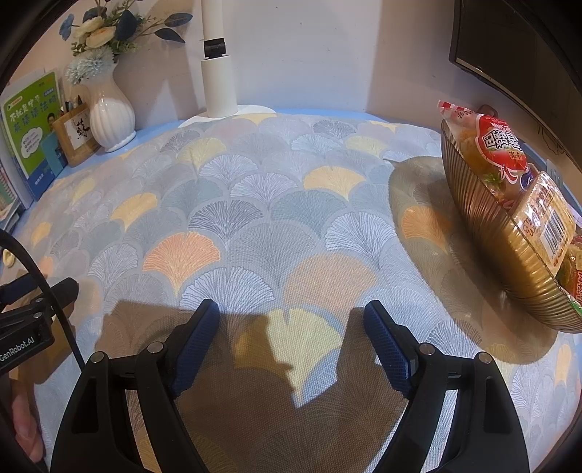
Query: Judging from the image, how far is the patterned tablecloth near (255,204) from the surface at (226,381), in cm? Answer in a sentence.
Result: The actual distance between the patterned tablecloth near (255,204) and the surface at (226,381) is close to 12.9 cm.
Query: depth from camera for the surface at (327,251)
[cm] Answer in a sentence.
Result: The range from the camera to the surface at (327,251) is 14.7 cm.
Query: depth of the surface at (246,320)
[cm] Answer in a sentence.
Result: The distance between the lens and the surface at (246,320) is 11.7 cm.
